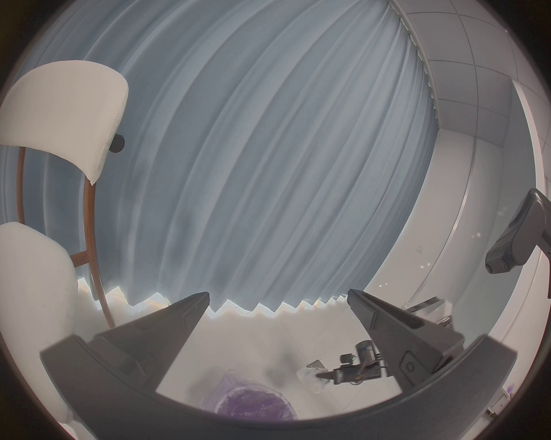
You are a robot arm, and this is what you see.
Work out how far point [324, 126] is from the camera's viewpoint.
52.7 cm or so.
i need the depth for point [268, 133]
45.4 cm.
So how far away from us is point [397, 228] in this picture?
It's roughly 132.3 cm from the lens.
